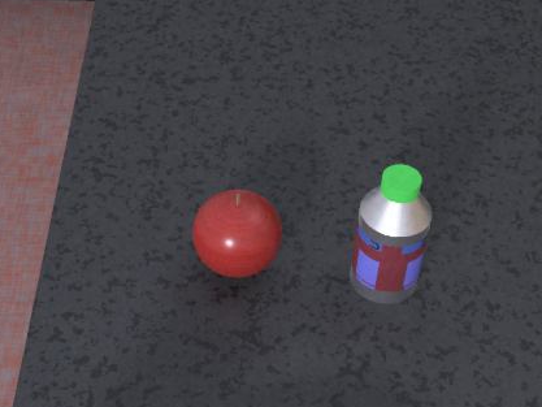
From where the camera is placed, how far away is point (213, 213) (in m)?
0.81

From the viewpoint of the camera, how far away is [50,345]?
2.594ft

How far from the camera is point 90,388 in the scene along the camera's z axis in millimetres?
764

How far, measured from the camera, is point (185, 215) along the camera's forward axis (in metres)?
0.90

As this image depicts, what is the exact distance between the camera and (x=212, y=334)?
0.81m

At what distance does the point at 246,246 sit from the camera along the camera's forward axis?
2.639ft

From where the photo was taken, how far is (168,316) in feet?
2.68

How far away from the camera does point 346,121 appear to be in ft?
3.28
